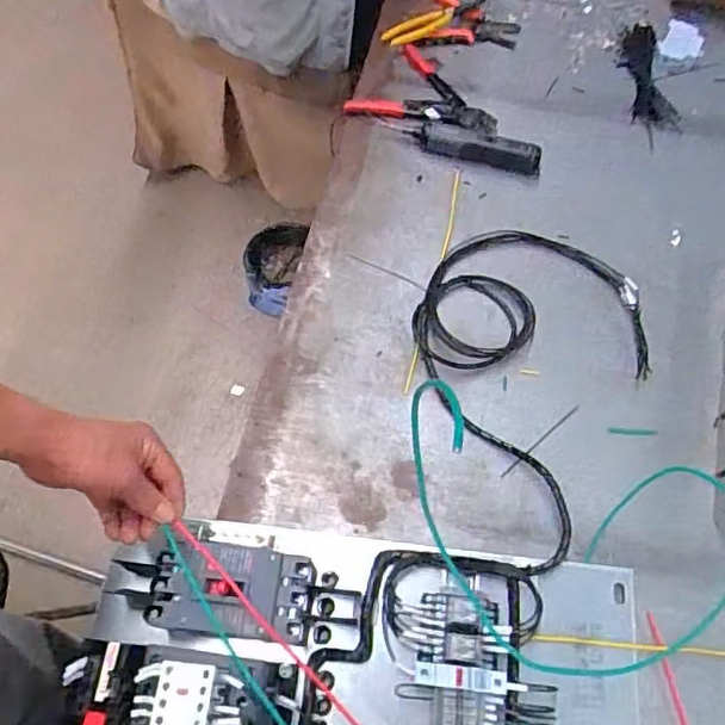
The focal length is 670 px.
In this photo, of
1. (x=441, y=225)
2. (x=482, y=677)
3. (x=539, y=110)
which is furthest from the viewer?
(x=539, y=110)

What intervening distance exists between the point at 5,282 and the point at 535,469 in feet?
4.67

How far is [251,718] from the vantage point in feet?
1.64

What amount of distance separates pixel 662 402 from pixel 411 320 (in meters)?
0.29

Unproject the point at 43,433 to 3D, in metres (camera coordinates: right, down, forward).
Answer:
(-0.230, 0.051, 0.484)

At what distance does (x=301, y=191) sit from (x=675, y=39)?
82.3 centimetres

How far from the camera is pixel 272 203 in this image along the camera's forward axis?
1590mm

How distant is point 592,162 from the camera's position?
2.849ft

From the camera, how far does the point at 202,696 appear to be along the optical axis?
0.47 m

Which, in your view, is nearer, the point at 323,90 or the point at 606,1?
the point at 606,1

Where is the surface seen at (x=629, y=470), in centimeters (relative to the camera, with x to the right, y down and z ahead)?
(28.0, 11.4, 70.5)

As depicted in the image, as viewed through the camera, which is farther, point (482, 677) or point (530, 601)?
point (530, 601)

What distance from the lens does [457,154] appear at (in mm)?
869

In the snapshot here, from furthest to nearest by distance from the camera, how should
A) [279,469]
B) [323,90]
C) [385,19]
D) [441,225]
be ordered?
[323,90]
[385,19]
[441,225]
[279,469]

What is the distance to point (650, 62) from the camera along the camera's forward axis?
95.0 cm

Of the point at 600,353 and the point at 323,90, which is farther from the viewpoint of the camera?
the point at 323,90

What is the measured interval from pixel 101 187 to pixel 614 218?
1.31 meters

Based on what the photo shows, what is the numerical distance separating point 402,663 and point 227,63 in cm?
109.3

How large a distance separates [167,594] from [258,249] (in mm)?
1018

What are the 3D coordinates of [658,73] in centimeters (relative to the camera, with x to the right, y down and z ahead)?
(41.8, -40.8, 94.6)

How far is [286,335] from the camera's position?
0.76 m

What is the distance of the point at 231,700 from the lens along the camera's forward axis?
49.2 centimetres

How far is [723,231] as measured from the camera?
0.83 m
